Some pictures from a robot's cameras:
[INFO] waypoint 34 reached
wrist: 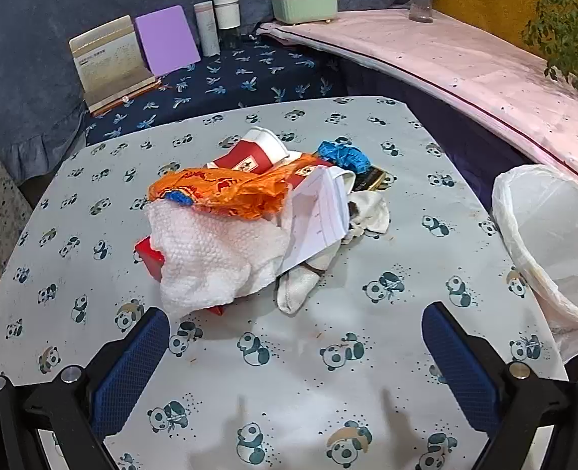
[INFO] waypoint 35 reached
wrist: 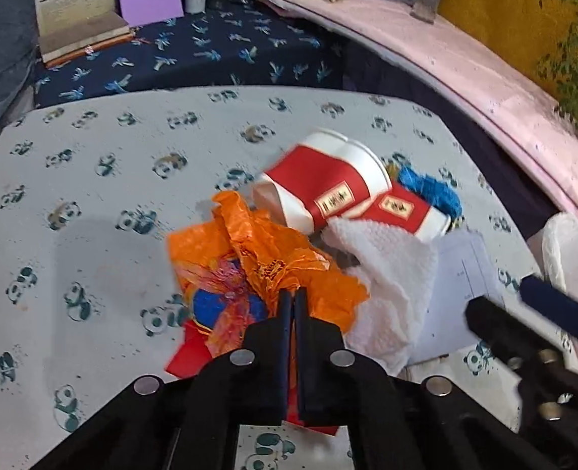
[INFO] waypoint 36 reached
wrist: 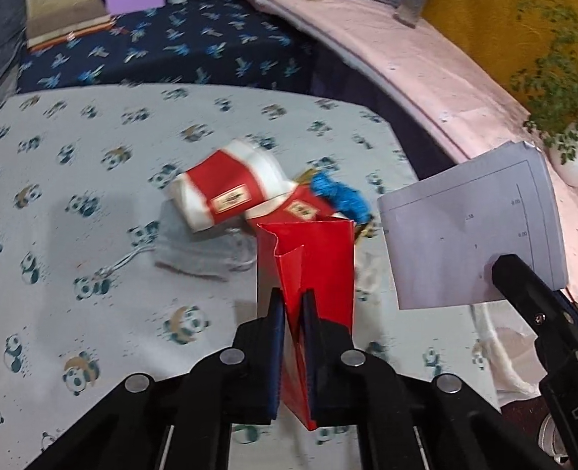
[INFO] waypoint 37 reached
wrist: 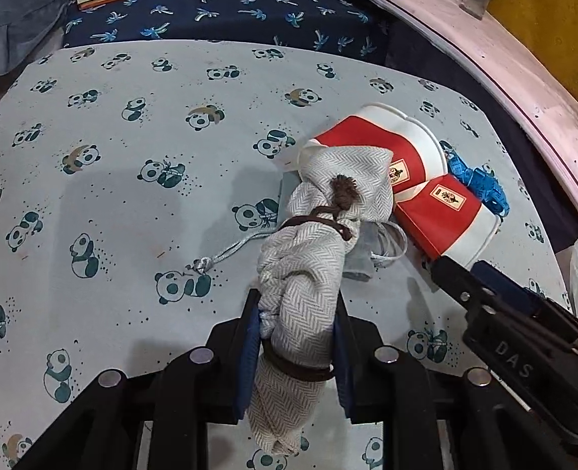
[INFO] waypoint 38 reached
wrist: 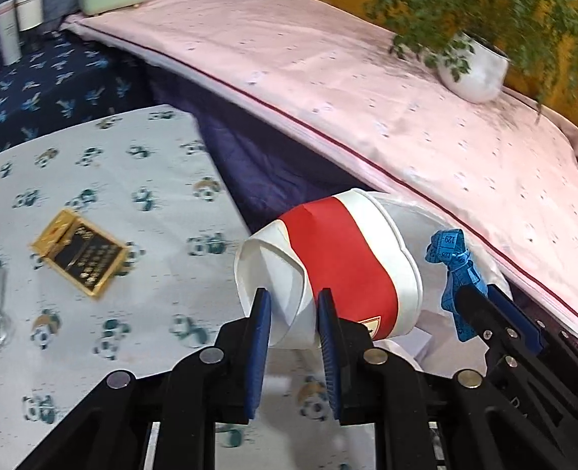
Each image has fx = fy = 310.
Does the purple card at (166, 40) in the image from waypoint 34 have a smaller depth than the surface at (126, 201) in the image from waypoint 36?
No
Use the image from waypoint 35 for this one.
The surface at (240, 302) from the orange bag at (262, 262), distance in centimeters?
About 2.5 centimeters
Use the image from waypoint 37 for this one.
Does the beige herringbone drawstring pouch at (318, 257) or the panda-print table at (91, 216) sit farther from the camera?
The panda-print table
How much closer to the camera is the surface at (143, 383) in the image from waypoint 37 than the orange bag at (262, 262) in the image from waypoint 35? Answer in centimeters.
9.3 centimeters
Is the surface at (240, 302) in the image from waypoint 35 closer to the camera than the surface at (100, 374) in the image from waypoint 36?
Yes
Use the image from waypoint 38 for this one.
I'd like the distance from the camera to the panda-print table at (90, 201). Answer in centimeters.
About 27.2 centimeters
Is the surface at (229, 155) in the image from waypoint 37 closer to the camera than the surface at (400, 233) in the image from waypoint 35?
No
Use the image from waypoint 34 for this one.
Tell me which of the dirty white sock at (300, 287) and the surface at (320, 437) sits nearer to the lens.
The surface at (320, 437)
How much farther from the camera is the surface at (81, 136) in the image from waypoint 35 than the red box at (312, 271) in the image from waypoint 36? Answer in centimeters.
14.9 centimeters
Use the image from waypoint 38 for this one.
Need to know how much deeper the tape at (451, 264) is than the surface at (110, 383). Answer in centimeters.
About 9.8 centimeters
